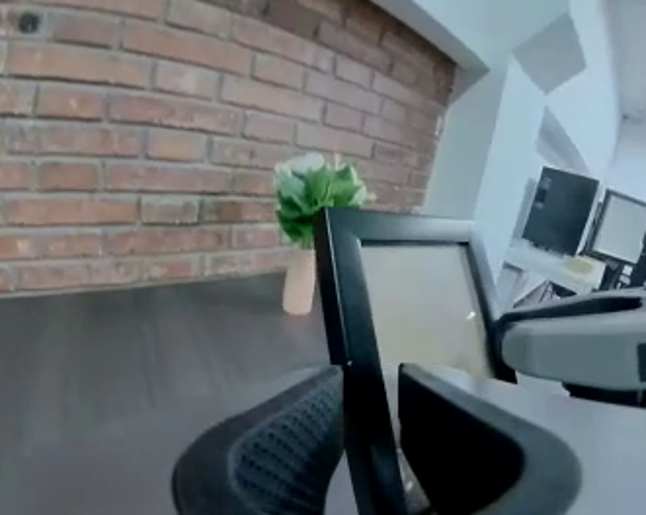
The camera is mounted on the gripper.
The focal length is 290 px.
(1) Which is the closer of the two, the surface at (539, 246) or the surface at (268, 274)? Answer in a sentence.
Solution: Between the surface at (539, 246) and the surface at (268, 274), the lens is nearest to the surface at (268, 274).
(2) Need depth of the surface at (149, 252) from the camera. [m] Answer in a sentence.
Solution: The camera sees the surface at (149, 252) at a depth of 0.553 metres.
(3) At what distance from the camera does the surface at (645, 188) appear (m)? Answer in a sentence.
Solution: The distance from the camera to the surface at (645, 188) comes out to 2.732 metres.
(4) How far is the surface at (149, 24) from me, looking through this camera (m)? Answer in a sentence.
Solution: From where the picture was taken, the surface at (149, 24) is about 0.384 metres away.
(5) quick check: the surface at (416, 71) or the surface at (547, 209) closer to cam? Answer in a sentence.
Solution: Comparing the surface at (416, 71) and the surface at (547, 209), the smaller distance from the camera belongs to the surface at (416, 71).
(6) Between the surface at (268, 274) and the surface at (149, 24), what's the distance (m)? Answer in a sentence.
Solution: Between the surface at (268, 274) and the surface at (149, 24), the distance is 0.562 metres.
